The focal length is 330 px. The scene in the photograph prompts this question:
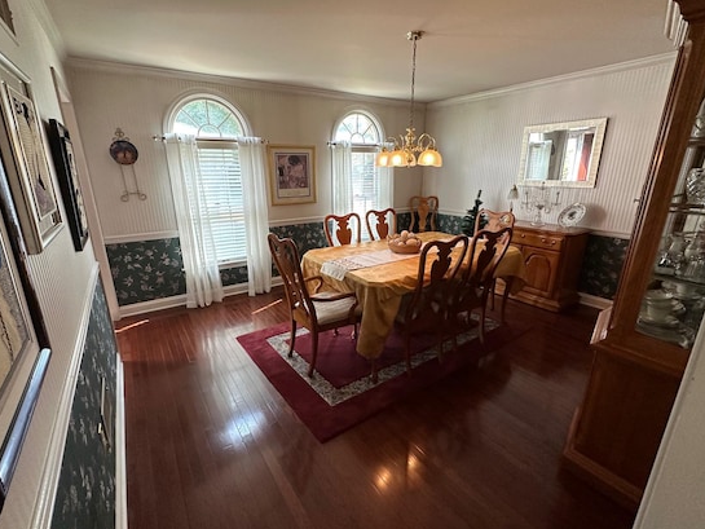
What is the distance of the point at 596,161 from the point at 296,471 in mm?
3896

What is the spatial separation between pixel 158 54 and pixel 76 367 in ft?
8.85

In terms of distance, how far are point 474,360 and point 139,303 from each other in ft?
11.0

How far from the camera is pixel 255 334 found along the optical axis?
3.09 meters

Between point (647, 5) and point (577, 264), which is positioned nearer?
point (647, 5)

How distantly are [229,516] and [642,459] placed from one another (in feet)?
6.09

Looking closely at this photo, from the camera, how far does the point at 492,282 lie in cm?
277

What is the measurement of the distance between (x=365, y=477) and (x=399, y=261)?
1.54 m

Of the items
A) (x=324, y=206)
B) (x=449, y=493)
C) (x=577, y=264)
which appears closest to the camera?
(x=449, y=493)

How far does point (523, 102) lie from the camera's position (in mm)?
3944

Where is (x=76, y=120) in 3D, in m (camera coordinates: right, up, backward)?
(-2.44, 1.26, -2.88)

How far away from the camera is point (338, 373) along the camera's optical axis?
96.8 inches

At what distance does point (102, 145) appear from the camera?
9.92 feet

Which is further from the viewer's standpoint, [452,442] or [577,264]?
[577,264]

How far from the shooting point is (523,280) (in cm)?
330

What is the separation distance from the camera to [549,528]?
4.75ft

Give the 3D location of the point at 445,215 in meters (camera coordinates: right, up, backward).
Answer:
(1.42, 0.75, -5.17)

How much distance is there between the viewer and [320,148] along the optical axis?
14.0 feet

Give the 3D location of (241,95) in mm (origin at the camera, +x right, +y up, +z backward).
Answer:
(-1218, 1840, -3599)

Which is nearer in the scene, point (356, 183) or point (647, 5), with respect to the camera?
point (647, 5)

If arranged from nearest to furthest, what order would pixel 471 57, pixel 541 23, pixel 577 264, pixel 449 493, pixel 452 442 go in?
pixel 449 493
pixel 452 442
pixel 541 23
pixel 471 57
pixel 577 264

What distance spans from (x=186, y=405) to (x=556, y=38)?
366 centimetres

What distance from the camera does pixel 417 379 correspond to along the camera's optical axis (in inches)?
94.9
